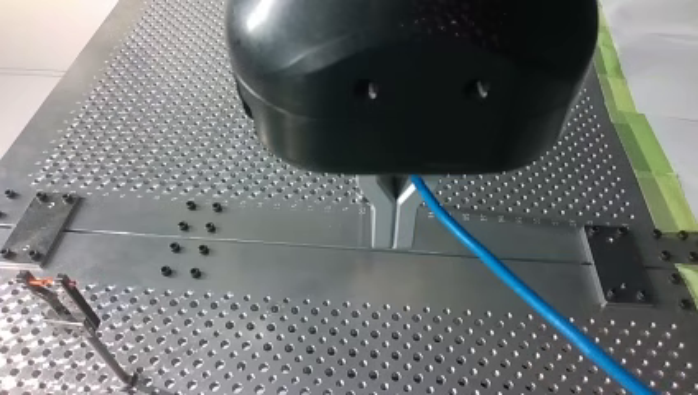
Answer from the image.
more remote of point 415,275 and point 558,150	point 558,150
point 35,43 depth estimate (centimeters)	174.8
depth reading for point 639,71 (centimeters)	77.1
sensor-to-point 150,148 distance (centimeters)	63.8
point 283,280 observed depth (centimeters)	51.5
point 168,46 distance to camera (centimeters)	78.9
